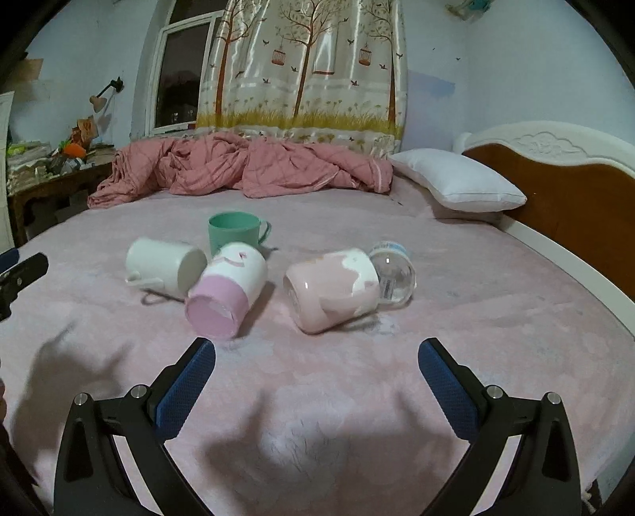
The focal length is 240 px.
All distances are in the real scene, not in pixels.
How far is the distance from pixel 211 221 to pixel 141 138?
168.2cm

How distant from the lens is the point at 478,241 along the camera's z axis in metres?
0.63

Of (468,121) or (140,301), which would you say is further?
(468,121)

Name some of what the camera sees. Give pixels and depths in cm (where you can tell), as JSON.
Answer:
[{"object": "green mug", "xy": [234, 232], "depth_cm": 36.4}, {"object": "clear glass", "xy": [392, 270]}, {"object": "white mug", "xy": [164, 267], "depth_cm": 27.4}]

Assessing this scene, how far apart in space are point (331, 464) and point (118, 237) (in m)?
0.70

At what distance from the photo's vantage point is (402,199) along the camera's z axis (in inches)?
40.78

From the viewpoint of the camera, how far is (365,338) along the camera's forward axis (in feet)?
0.84

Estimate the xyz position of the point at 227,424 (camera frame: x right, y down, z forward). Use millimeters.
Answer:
(-70, 120, 151)

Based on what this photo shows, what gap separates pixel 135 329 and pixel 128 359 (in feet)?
0.18

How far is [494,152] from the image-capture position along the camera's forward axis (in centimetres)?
86.1

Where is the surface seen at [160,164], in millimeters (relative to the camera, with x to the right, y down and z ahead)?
(-784, -515, 946)

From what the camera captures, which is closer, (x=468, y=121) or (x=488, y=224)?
(x=488, y=224)

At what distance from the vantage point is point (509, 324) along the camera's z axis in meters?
0.27

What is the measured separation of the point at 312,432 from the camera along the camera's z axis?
15.3 centimetres

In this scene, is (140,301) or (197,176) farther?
(197,176)

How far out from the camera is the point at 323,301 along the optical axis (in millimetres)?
247

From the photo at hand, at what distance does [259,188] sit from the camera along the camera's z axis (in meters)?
0.97

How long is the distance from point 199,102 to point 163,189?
58.3 cm
